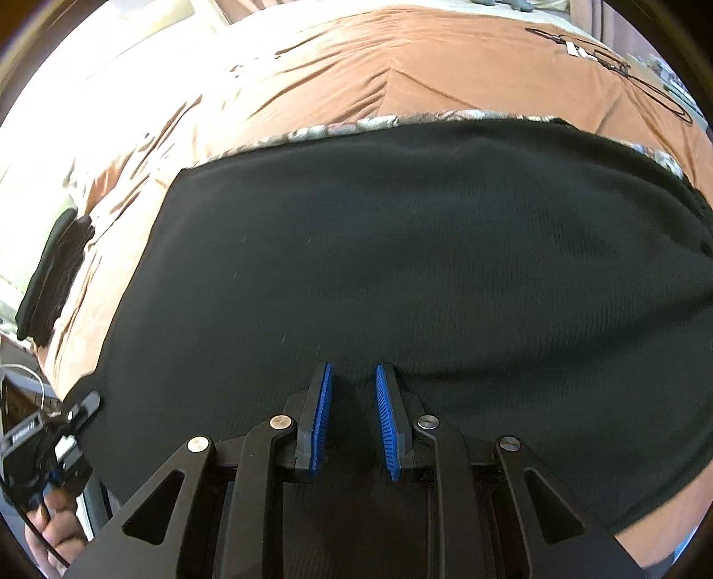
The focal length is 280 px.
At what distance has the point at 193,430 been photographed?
13.0 centimetres

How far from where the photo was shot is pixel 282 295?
0.151m

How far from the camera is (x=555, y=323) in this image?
103 millimetres

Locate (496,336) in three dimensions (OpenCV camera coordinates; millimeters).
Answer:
(61, 17, 111)

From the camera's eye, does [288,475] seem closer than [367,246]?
Yes

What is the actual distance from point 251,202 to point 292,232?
0.055 metres

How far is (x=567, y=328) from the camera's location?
99mm

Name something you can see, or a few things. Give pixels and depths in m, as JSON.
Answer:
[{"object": "pants", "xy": [423, 275], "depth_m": 0.132}]

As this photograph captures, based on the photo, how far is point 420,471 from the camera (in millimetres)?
68

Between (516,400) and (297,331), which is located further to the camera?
(297,331)

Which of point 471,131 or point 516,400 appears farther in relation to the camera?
point 471,131

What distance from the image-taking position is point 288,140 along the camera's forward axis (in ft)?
0.689

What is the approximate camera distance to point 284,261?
160mm

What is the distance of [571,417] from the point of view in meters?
0.086

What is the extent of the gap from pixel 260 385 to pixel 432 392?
0.267 feet

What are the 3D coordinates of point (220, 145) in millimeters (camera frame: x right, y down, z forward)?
(-168, -190, 291)

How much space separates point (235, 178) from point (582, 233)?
0.252 metres

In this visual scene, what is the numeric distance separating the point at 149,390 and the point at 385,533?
0.563ft
